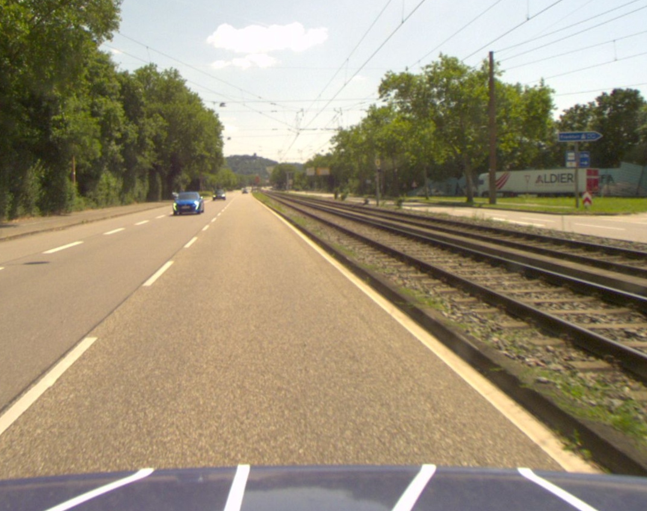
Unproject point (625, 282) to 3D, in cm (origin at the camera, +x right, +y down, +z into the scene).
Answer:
(474, 36, 978)

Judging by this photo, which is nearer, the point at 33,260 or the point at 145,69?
the point at 33,260

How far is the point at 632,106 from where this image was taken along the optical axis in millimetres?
76770

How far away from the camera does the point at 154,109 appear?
6616 cm

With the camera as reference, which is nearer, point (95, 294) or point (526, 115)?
point (95, 294)

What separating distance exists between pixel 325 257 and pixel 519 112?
37196 mm

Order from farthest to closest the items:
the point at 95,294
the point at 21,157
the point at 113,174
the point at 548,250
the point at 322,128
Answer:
the point at 113,174 > the point at 322,128 > the point at 21,157 > the point at 548,250 > the point at 95,294

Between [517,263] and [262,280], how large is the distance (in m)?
5.04

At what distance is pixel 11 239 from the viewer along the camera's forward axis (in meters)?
18.5

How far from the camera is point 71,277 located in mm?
10283

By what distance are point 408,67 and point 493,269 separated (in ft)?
140

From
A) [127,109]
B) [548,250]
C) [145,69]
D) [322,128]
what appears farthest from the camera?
[145,69]

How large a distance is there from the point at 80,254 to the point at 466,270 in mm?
9886

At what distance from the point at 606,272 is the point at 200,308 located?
691cm

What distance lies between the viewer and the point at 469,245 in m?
13.7

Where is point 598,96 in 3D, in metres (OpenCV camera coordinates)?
(36.97, -22.39, 79.94)

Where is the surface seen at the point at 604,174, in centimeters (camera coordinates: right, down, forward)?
(3336, -1021, 7192)

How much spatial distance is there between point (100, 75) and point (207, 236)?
3150 cm

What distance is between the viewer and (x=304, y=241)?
53.7 feet

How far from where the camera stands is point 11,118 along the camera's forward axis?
23575 millimetres

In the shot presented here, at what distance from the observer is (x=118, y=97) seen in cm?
4762

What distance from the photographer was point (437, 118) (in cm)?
4854

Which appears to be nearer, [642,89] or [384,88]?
[384,88]
